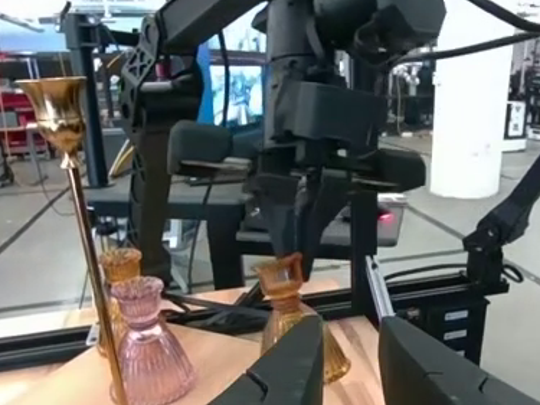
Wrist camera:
Query: From the wrist cam's point of view, where is the tall gold holder near <54, 92> relative to the gripper's aim, horizontally and vertically in m?
Result: left 0.139 / up 0.052
Query: How far off is the tall gold holder near <54, 92> from whoever took this picture in m? Number only.
Result: 0.231
